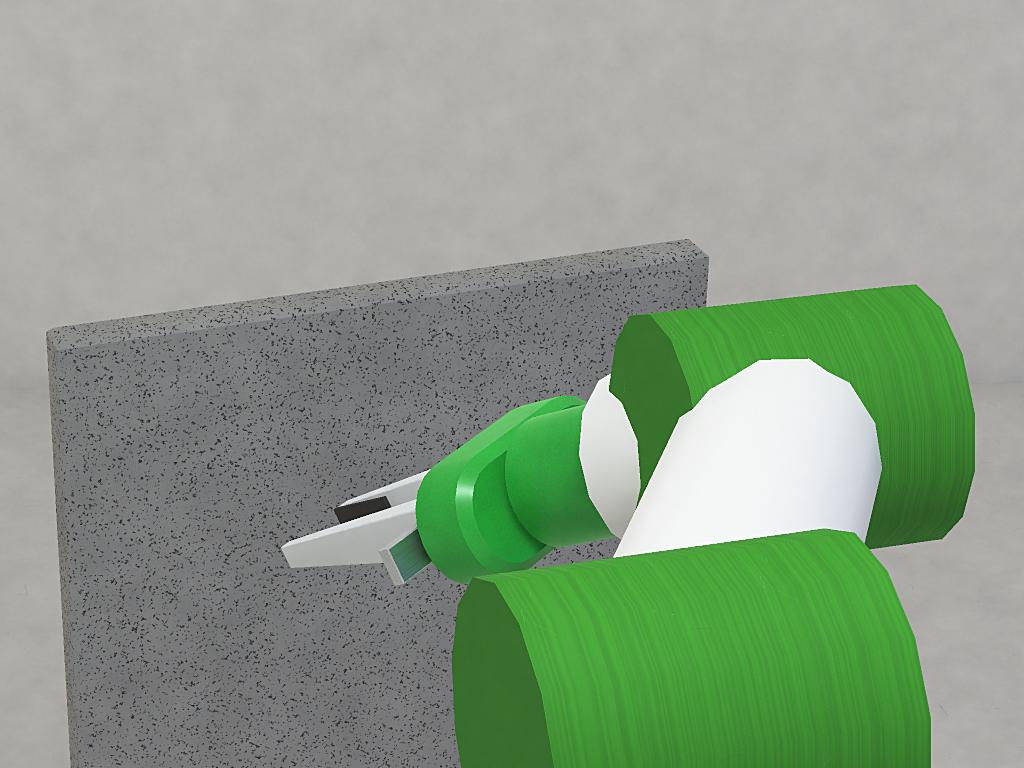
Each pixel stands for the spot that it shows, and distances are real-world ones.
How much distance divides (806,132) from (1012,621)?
704 millimetres

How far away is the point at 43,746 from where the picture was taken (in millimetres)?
2740

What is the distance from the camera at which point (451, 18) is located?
3.28m

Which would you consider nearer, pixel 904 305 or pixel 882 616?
pixel 882 616

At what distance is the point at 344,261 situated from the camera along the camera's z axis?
11.190ft

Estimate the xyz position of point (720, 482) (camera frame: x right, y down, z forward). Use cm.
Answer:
(6.3, 3.0, 83.0)

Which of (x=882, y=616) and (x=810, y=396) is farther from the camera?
(x=810, y=396)

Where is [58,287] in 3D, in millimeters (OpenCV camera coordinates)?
(-564, -120, 3402)

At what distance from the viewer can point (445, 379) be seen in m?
1.96

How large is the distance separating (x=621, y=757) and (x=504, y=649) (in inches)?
1.85

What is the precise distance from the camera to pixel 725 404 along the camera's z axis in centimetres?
91.2

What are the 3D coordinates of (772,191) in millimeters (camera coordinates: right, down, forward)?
(324, -239, 3405)

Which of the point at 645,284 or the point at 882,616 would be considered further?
the point at 645,284

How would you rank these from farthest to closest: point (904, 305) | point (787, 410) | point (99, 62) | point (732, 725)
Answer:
point (99, 62) > point (904, 305) > point (787, 410) > point (732, 725)

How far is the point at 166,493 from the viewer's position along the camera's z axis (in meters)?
1.92

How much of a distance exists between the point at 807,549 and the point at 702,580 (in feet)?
0.11

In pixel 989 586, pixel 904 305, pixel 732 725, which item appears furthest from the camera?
pixel 989 586

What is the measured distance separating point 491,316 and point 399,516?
0.87 meters

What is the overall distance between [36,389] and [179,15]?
530mm

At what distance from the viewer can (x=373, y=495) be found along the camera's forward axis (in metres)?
1.17

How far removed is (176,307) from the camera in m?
3.42

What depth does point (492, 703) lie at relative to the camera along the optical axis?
2.420 ft

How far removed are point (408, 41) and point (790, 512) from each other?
2518 mm
